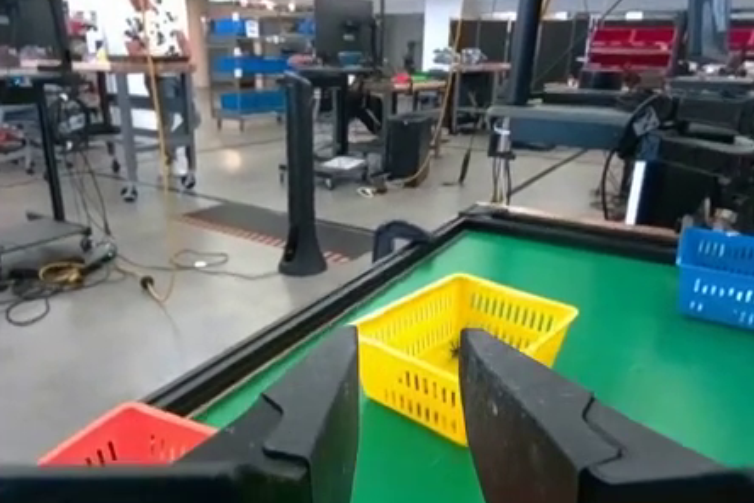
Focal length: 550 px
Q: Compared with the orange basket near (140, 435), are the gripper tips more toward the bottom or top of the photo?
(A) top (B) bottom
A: A
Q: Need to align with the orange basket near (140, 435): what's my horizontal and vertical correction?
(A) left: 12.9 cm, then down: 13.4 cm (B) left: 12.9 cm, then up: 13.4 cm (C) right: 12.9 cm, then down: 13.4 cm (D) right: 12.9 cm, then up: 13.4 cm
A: A
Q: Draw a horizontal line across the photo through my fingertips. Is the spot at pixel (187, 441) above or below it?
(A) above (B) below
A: B
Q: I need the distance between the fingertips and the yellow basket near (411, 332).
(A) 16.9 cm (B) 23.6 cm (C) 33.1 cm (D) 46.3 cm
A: C
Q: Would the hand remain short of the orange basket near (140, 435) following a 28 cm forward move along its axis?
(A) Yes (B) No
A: B
